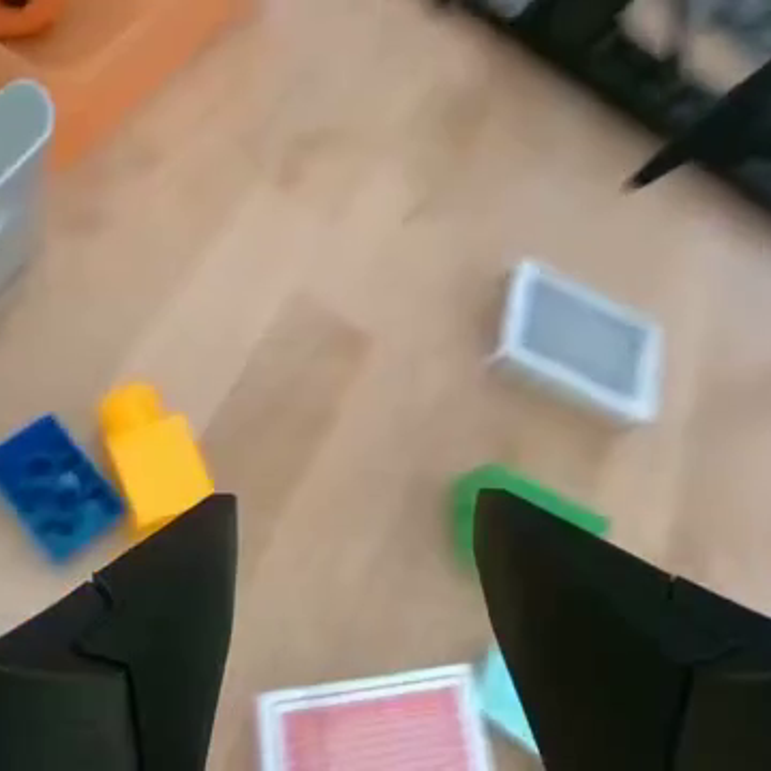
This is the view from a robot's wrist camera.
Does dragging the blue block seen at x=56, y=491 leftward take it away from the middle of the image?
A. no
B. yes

B.

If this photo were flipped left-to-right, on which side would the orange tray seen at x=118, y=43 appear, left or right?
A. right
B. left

A.

